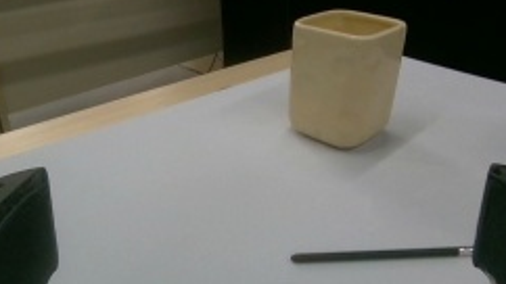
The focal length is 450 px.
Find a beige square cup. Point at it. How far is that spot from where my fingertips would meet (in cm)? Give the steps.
Where the fingertips would meet: pixel (261, 181), depth ~ 11.2 cm
Beige square cup: pixel (348, 42), depth ~ 37.5 cm
Ahead = object depth - fingertip depth = 37.5 - 11.2 = 26.3 cm
Right of the fingertips ~ 9.7 cm
Down from the fingertips ~ -9.9 cm
Total distance = sqrt(ahead**2 + right**2 + down**2) = sqrt(26.3**2 + 9.7**2 + (-9.9)**2) = 29.7 cm
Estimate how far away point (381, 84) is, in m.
0.40
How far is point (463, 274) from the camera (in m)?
0.29
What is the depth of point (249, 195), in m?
0.37
